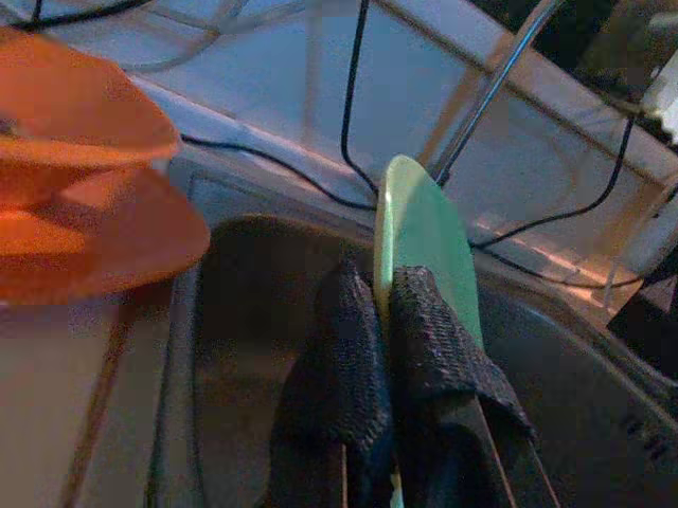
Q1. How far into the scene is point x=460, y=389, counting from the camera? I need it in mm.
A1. About 61 millimeters.

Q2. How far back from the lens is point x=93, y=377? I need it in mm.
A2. About 169 millimeters.

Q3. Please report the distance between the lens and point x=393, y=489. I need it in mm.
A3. About 62 millimeters.

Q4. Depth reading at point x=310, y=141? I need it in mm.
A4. About 481 millimeters.

